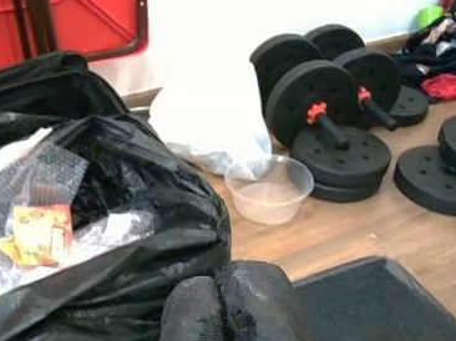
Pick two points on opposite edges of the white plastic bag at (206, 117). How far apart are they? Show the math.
Physical span ≈ 22.4 cm
Edge pixels: (195, 65), (219, 173)
Span in the image = √((219 - 195)² + (173 - 65)²) = 111 px
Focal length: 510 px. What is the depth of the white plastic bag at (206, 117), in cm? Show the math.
Distance from the camera = focal length × physical span / span in the image = 510 × 22.4 / 111 = 102.9 cm
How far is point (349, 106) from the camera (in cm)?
108.4
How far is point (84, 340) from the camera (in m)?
0.477
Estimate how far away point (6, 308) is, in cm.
47.8
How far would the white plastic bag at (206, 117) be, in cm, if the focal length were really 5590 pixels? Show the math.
Distance from the camera = focal length × physical span / span in the image = 5590 × 22.4 / 111 = 1128.1 cm
